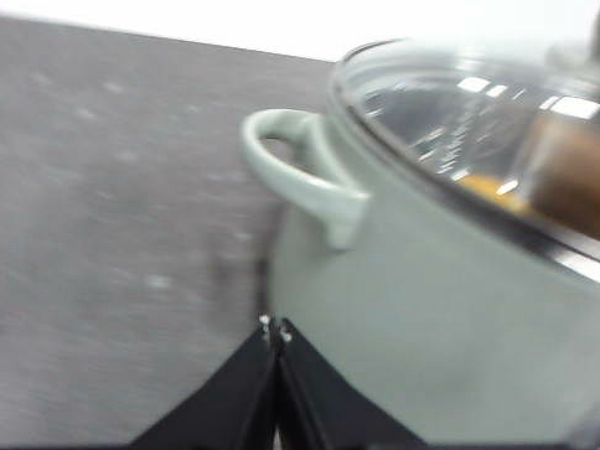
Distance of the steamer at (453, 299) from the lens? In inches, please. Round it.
7in
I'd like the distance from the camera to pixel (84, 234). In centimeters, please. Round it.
34cm
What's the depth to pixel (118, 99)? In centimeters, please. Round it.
52cm
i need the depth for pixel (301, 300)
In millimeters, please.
243mm
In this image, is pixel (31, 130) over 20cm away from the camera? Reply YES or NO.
YES
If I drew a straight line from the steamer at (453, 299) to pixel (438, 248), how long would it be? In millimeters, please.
17mm
